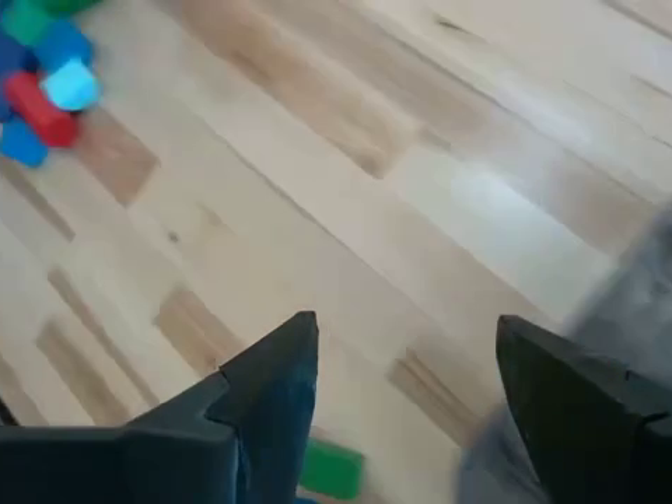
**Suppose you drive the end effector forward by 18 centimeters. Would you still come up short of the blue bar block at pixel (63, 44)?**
yes

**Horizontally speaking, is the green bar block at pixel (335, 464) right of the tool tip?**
no

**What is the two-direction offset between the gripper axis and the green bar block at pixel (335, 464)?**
1.1 inches left, then 5.9 inches down.

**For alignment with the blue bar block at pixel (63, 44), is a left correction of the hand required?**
yes

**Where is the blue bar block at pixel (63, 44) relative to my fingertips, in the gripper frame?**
9.8 inches left, then 3.4 inches up, then 11.5 inches forward.

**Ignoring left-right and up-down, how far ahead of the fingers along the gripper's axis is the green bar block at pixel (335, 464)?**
About 4.2 inches.

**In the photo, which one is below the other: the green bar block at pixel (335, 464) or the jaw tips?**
The green bar block at pixel (335, 464).

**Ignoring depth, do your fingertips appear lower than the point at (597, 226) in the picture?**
Yes.

